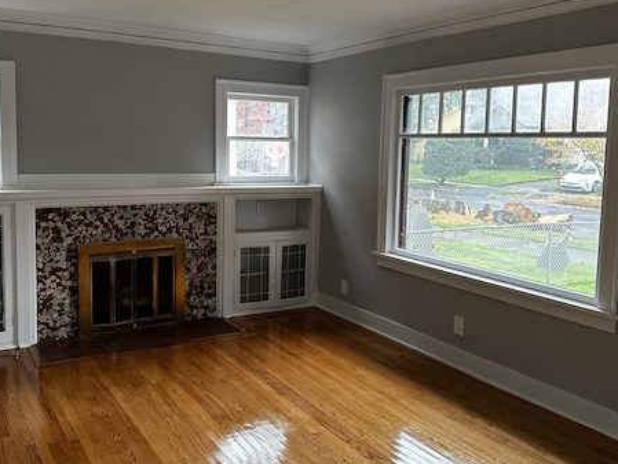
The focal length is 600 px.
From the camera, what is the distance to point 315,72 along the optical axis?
5.50 m

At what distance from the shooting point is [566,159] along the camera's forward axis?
3.49 meters

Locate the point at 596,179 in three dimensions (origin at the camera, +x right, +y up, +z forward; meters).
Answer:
(1.59, 0.29, 3.36)

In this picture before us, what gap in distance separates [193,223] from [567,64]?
10.1 feet

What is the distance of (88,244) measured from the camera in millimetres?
4577

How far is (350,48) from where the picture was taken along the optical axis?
4.99m

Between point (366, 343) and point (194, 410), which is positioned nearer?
point (194, 410)

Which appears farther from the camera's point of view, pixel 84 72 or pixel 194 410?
pixel 84 72

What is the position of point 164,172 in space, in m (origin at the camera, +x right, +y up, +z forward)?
(-1.22, 0.50, 5.00)

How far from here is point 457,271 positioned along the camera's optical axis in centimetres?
422

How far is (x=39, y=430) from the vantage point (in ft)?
10.5

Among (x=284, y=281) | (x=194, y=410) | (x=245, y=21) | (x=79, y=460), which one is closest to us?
(x=79, y=460)

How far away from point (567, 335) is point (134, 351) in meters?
2.91

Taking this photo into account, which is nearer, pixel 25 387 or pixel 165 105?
pixel 25 387

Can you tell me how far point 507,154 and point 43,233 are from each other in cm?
334

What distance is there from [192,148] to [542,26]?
2900 millimetres

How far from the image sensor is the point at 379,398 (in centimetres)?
376

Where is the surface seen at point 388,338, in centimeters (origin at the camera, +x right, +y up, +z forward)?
(64, -84, 487)

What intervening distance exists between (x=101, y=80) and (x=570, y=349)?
3799 mm

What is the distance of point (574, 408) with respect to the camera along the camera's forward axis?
354 cm

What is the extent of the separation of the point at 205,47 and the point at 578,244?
330cm

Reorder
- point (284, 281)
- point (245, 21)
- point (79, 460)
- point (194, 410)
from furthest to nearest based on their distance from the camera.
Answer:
point (284, 281) > point (245, 21) > point (194, 410) > point (79, 460)

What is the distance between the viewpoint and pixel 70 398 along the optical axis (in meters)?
3.60
